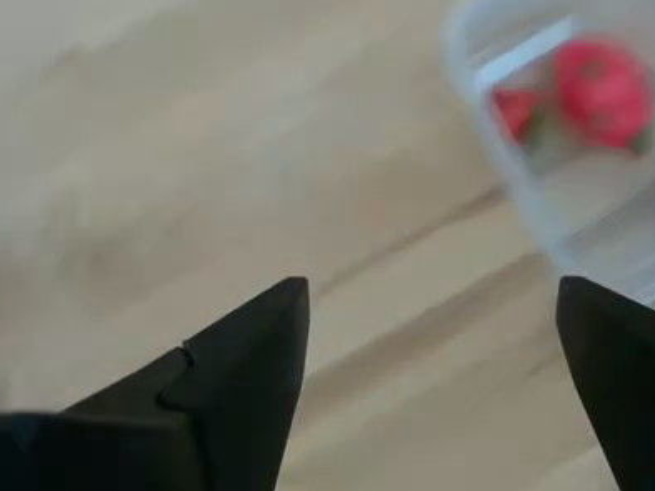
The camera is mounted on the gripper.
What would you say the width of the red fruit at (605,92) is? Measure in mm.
47
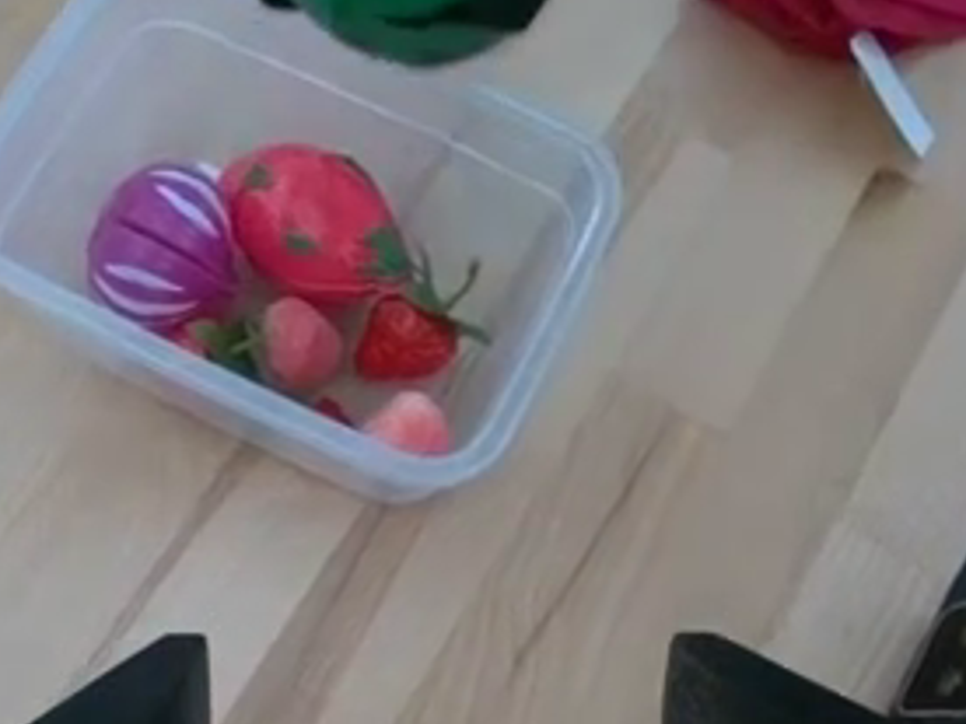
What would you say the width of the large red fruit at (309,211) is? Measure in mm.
47
